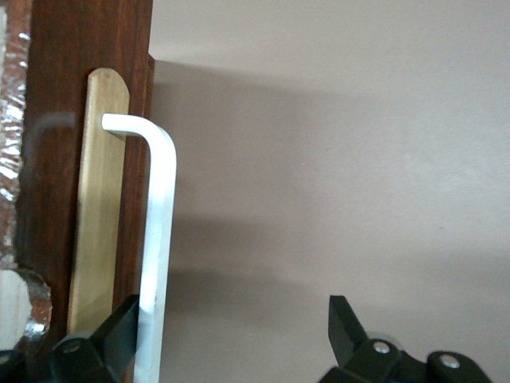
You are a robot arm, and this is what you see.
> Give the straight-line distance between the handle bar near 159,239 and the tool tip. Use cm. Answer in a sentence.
The straight-line distance between the gripper tips and the handle bar near 159,239 is 6.1 centimetres.
